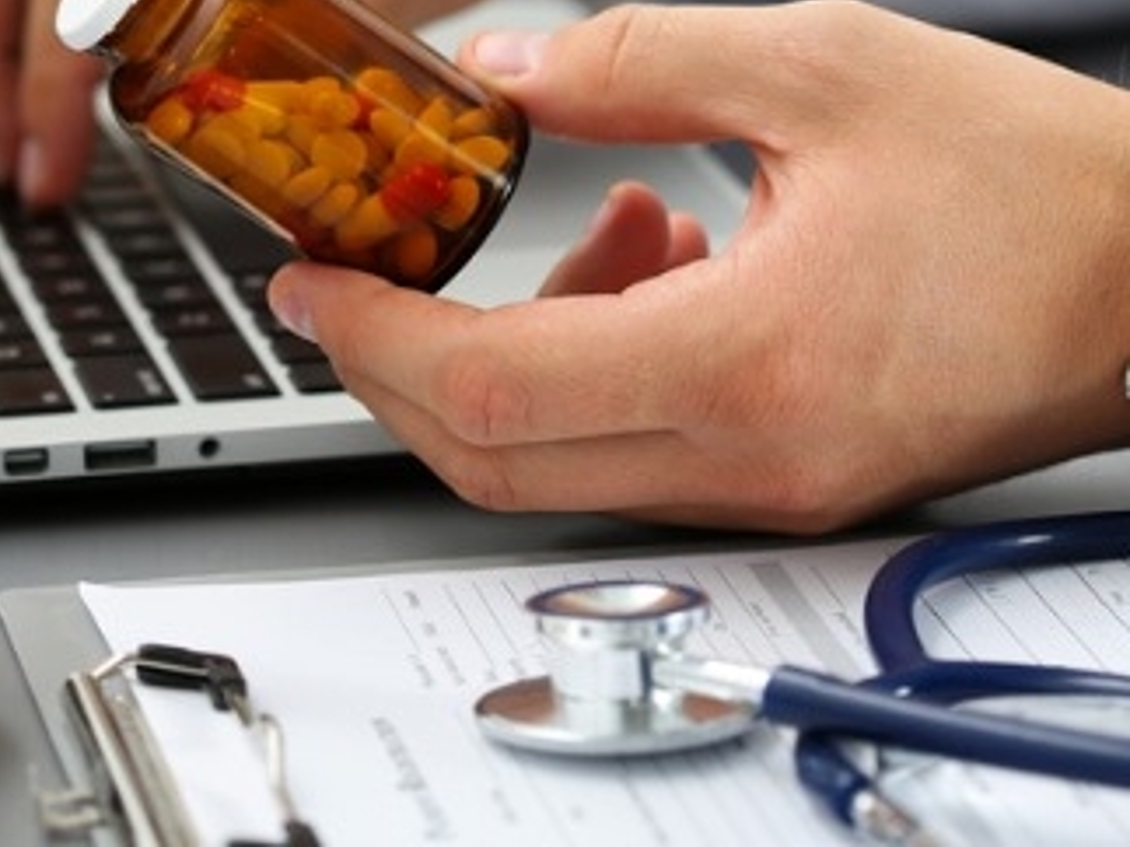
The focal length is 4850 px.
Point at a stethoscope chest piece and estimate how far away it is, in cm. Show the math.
Location: (613, 677)
Opposite edges: (481, 698), (753, 705)
Size in pixels = √((753 − 481)² + (705 − 698)²) = 272 px
Actual size ≈ 4.3 cm
Distance = focal length × actual size / size in pixels = 4850 × 4.3 / 272 = 76.7 cm
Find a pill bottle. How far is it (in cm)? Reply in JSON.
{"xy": [295, 96], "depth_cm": 85.3}
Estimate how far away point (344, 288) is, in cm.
85.7
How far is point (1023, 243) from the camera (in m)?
0.85
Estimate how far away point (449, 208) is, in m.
0.86
